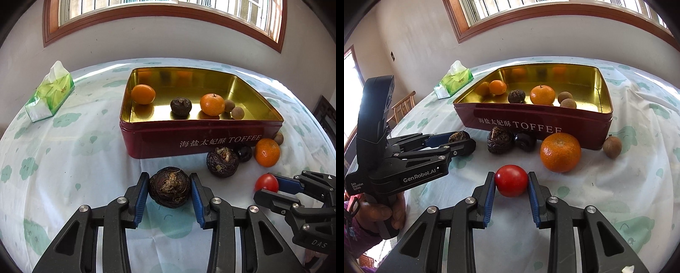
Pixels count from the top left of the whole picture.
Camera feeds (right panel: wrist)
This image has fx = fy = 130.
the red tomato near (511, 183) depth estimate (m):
0.104
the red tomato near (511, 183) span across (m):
0.028
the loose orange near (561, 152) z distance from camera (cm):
10.8
